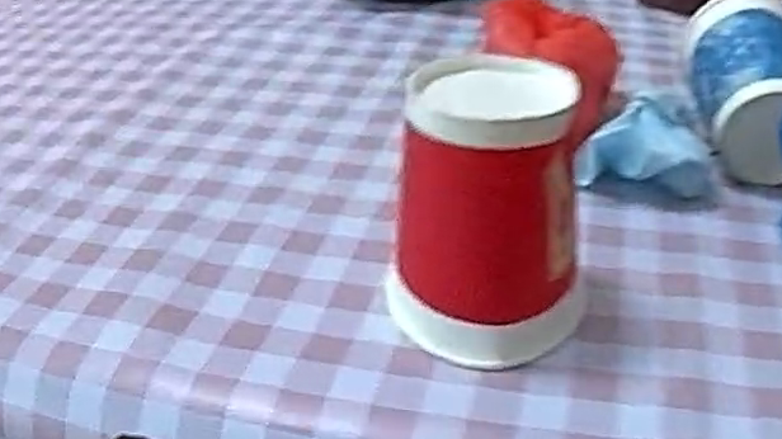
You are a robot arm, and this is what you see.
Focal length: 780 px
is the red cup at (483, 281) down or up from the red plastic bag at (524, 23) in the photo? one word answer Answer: Down
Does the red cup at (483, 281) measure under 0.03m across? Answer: No
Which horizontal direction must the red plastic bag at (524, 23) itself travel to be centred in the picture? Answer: Left
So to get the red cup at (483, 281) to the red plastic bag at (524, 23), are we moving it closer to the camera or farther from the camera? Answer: Farther
